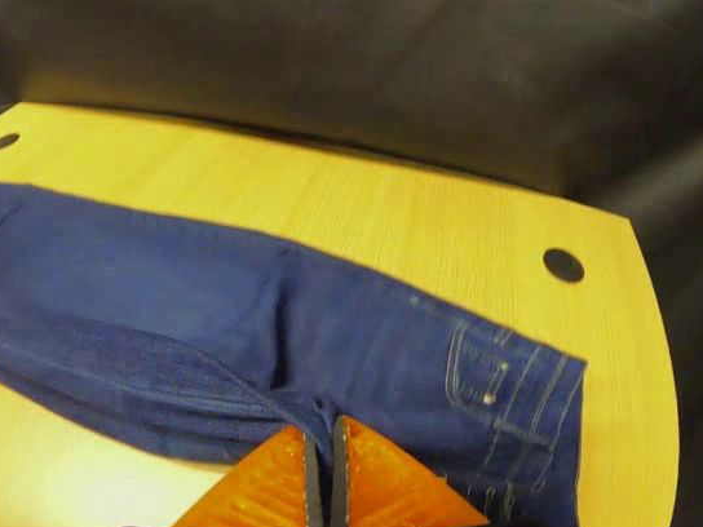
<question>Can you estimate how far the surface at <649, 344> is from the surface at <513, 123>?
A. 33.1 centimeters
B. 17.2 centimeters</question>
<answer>A</answer>
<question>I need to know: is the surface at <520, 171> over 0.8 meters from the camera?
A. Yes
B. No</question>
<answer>B</answer>
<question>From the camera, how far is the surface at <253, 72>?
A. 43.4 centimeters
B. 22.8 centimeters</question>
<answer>A</answer>
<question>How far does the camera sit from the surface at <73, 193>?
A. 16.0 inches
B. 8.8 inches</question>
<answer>A</answer>
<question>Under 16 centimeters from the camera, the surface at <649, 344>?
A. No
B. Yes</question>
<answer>A</answer>
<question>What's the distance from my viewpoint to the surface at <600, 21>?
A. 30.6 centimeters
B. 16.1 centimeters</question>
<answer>A</answer>
